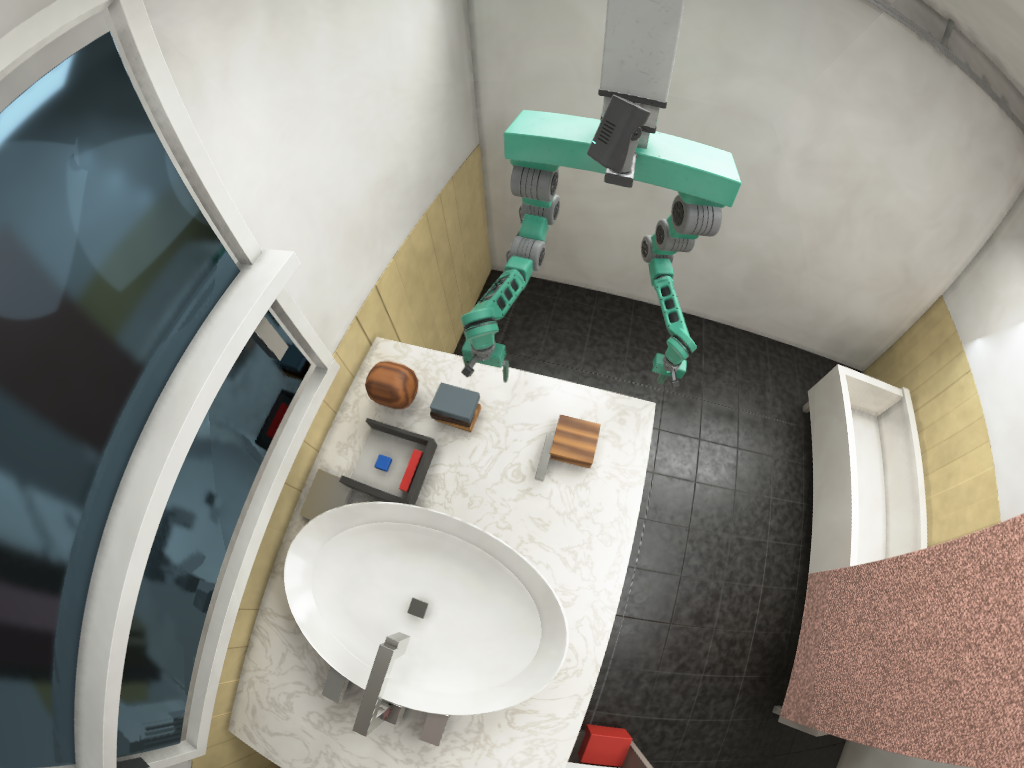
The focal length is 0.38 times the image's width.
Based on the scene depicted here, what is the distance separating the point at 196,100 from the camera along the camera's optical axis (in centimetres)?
44.3

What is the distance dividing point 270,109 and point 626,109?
2.692 feet

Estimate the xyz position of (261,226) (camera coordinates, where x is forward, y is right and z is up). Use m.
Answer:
(0.778, -0.634, 0.398)

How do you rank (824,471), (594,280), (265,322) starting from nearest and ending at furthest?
(265,322)
(824,471)
(594,280)

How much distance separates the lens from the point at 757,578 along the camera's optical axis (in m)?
1.741

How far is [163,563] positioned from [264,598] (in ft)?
1.934

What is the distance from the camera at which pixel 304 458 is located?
1191 mm

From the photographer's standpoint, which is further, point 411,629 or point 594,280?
point 594,280

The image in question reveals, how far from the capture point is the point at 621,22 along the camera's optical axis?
505 millimetres

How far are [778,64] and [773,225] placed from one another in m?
0.979

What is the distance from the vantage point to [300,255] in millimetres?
959

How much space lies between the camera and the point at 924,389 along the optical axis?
158.7cm

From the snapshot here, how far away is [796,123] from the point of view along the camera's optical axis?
122.4 cm

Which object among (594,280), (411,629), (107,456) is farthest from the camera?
(594,280)

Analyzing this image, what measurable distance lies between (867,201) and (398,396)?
2.597 meters

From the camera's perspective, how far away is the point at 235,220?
0.585 m

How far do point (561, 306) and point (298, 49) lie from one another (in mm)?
2298

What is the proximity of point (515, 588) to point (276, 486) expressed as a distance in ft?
2.409

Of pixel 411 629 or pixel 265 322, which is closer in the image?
pixel 265 322

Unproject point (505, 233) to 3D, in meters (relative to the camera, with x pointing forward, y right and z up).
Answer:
(2.548, -0.045, 1.047)

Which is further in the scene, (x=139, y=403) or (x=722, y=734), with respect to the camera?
(x=722, y=734)

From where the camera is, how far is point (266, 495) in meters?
0.870

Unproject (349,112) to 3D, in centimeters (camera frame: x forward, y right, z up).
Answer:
(91.6, -50.3, 84.1)
